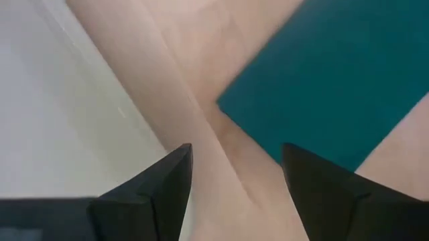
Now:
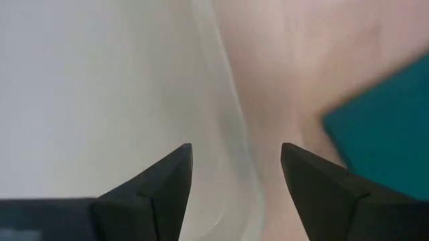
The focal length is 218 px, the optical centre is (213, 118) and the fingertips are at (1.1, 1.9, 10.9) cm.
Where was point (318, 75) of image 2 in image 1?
[202, 67]
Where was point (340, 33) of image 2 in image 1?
[208, 31]
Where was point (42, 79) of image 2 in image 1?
out of view
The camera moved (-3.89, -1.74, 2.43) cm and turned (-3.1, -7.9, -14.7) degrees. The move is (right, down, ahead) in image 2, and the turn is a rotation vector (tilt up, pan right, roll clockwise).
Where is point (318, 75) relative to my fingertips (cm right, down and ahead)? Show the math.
Match in image 1: (202, 67)
Lens distortion: small
With the camera's turn undone = (202, 67) rotated by (3.1, 7.9, 14.7) degrees = (247, 57)
Disparity in x = 247 − 318 = -71 px
Pixels from centre = 247 − 213 = 34 px
Depth = (focal length × move right − pixels from centre × move ahead) / disparity = (218 × (-3.89) − 34 × 2.43) / (-71) = (-848.02 − 82.62) / (-71) = -930.64 / (-71) = 13.1 cm
Right of the camera = (x − centre x) × depth / focal length = (318 − 213) × 13.1 / 218 = 6.3 cm
Down from the camera = (y − centre y) × depth / focal length = (75 − 118) × 13.1 / 218 = -2.6 cm
From the fingertips = (right, down, depth) − fingertips = (6.3, -2.6, 13.1) − (1.1, 1.9, 10.9) = (5.2, -4.5, 2.2) cm
Would the fingertips close on that exact spot? no
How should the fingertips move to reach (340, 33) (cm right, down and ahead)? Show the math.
Match in image 1: (208, 31)
Lens distortion: small
With the camera's turn undone = (208, 31) rotated by (3.1, 7.9, 14.7) degrees = (263, 21)
Disparity in x = 263 − 340 = -77 px
Pixels from centre = 263 − 213 = 50 px
Depth = (focal length × move right − pixels from centre × move ahead) / disparity = (218 × (-3.89) − 50 × 2.43) / (-77) = (-848.02 − 121.5) / (-77) = -969.52 / (-77) = 12.6 cm
Right of the camera ≈ 7.5 cm
Down from the camera ≈ -5.0 cm
From the fingertips = (right, down, depth) − fingertips = (7.5, -5.0, 12.6) − (1.1, 1.9, 10.9) = (6.4, -6.9, 1.7) cm
Would the fingertips close on that exact spot? no
